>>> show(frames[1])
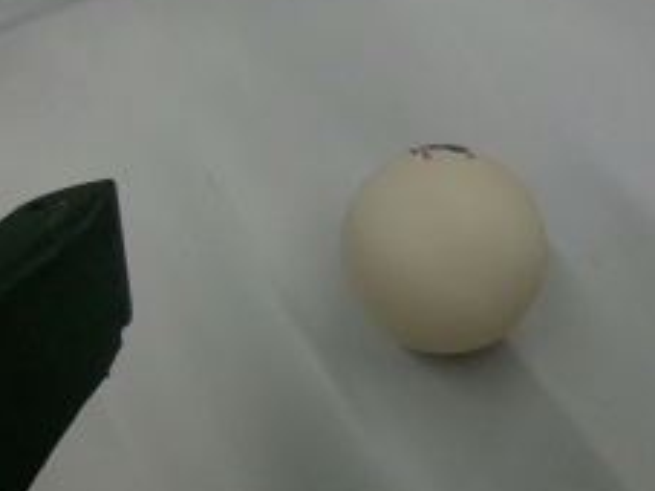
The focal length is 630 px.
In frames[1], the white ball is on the right.
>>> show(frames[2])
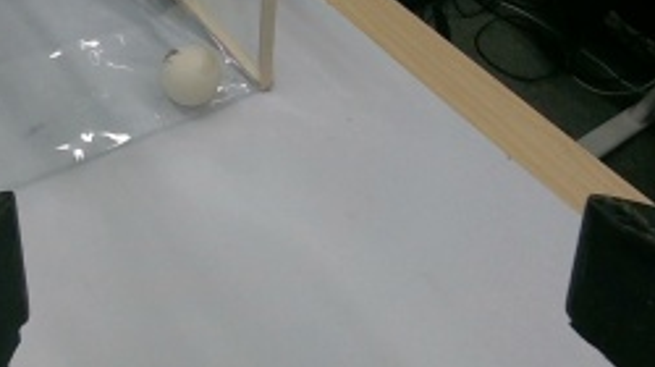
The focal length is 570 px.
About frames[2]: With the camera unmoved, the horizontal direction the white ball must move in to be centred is right.
